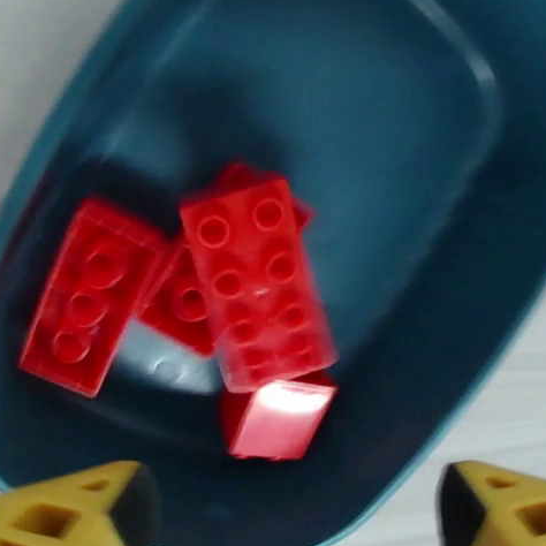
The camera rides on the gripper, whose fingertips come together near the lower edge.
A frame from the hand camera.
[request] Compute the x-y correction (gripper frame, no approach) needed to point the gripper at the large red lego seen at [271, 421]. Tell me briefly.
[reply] Move 0.6 centimeters left and 5.3 centimeters down.
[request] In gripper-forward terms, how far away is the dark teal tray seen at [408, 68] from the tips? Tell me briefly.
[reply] That'd be 13.9 centimeters.
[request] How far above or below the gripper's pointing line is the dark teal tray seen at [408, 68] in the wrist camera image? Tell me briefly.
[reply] Roughly 7.1 centimeters up.
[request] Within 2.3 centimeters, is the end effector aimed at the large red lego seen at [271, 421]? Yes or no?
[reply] No.
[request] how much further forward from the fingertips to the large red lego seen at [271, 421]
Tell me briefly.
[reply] About 7.4 centimeters.
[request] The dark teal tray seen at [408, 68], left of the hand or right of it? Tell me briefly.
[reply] I'd say right.
